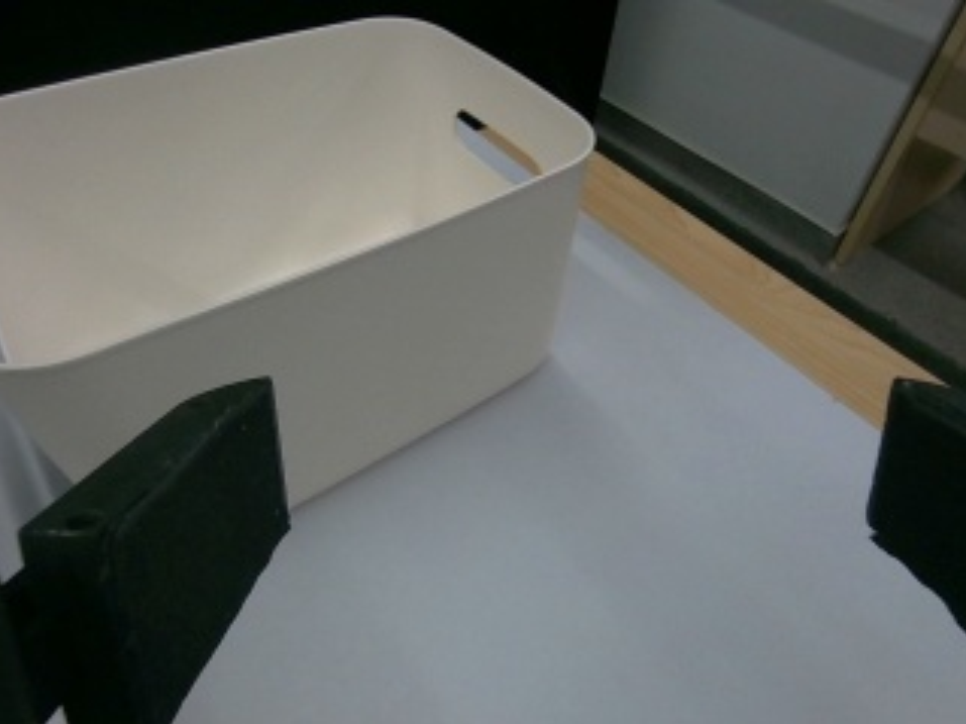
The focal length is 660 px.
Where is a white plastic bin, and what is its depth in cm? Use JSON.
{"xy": [204, 219], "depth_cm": 37.6}
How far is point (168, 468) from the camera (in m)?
0.07
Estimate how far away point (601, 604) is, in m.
0.30
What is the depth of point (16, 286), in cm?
31.7
